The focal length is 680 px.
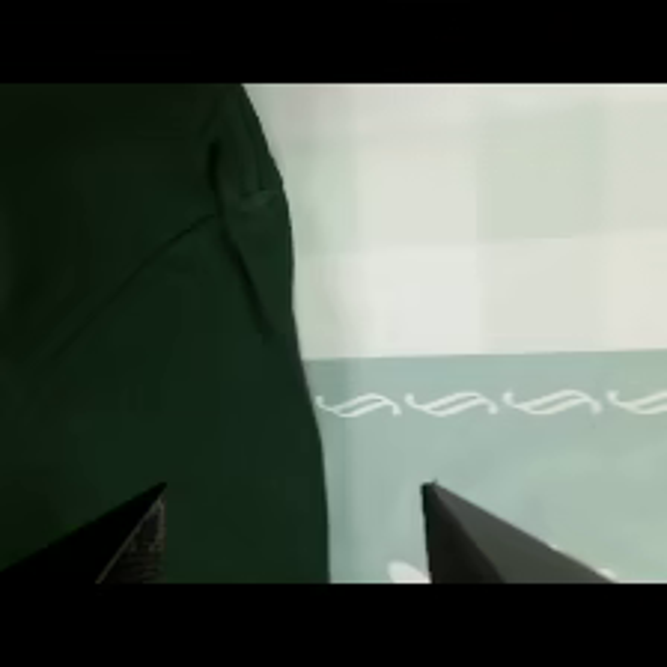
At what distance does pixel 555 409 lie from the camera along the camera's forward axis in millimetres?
250

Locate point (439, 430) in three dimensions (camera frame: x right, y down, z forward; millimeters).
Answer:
(58, 23, 263)

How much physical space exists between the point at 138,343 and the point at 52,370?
4.5 cm

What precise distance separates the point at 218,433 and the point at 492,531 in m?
0.149

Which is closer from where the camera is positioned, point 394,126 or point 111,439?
point 394,126

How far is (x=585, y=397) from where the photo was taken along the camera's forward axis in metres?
0.246

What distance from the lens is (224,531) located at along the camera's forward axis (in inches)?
11.83

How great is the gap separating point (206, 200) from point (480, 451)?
0.141 metres

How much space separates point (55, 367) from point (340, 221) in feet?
0.463

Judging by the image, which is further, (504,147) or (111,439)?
(111,439)

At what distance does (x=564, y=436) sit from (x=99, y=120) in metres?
0.210

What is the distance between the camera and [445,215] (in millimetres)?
239

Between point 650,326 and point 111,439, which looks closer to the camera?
point 650,326

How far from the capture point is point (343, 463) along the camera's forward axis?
0.911ft

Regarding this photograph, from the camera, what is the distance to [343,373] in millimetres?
267

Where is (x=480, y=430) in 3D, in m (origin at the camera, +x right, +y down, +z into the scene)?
(0.073, 0.022, 0.259)

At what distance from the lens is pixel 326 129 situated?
0.240 meters

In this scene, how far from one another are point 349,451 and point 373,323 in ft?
0.177

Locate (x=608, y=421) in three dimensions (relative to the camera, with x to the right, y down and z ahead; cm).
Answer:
(11.5, 1.8, 24.6)

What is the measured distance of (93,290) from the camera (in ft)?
0.928

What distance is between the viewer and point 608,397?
0.244 meters
